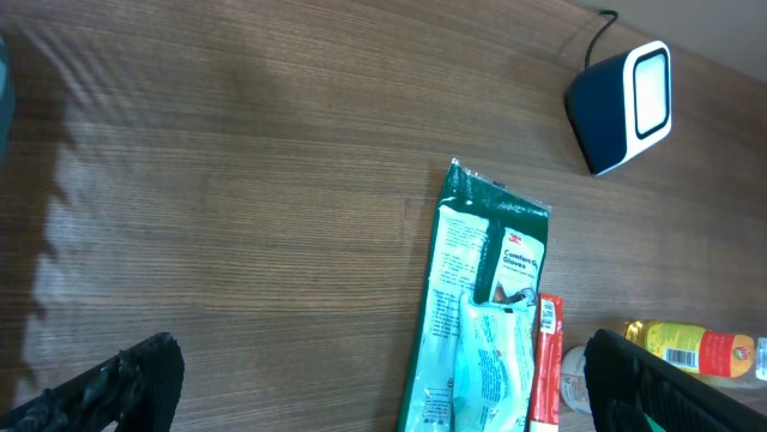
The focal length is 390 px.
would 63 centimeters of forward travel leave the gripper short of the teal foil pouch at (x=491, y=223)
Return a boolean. false
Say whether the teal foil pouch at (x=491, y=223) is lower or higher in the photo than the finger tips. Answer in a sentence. The teal foil pouch at (x=491, y=223) is higher in the photo.
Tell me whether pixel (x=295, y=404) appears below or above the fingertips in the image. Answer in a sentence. Pixel (x=295, y=404) appears below the fingertips in the image.
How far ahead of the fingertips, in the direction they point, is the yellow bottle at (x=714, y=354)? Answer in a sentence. To be level with the yellow bottle at (x=714, y=354), the gripper must still advance 20.1 centimeters.
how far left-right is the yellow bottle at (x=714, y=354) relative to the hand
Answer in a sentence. Lining my fingers up with the yellow bottle at (x=714, y=354) takes a sideways move of 31.3 centimeters to the right.
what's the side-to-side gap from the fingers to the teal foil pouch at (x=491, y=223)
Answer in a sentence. The off-center distance of the teal foil pouch at (x=491, y=223) from the gripper centerline is 10.2 centimeters to the right.
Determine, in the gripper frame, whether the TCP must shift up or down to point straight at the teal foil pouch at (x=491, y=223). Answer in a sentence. In the gripper's own frame, pointing straight at the teal foil pouch at (x=491, y=223) requires the gripper to move down.
